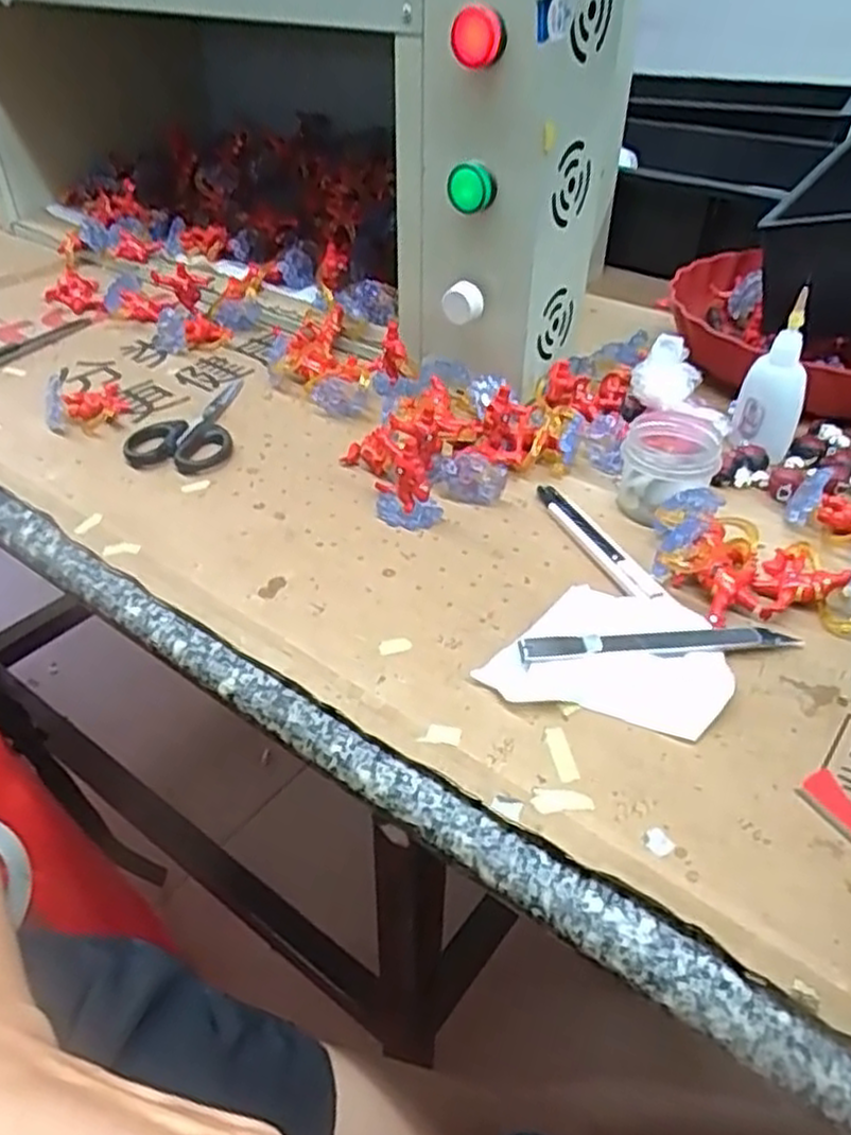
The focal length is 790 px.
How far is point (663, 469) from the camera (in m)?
0.42
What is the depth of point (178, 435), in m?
0.52
